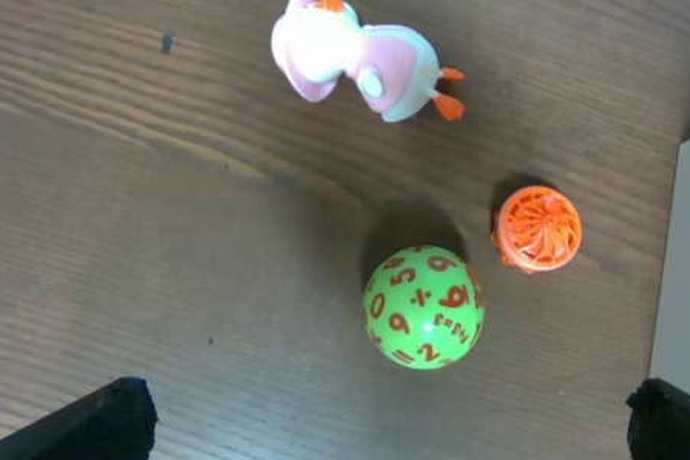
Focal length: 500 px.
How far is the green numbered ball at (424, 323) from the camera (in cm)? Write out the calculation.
Physical size ~ 6.2 cm
Endpoints: (424, 246), (424, 368)
Size in pixels = 368 - 246 = 122 px
Distance = focal length * physical size / size in pixels = 500 * 6.2 / 122 = 25.4 cm
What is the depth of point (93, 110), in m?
0.315
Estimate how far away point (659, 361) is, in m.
0.312
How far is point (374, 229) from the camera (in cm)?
31.8
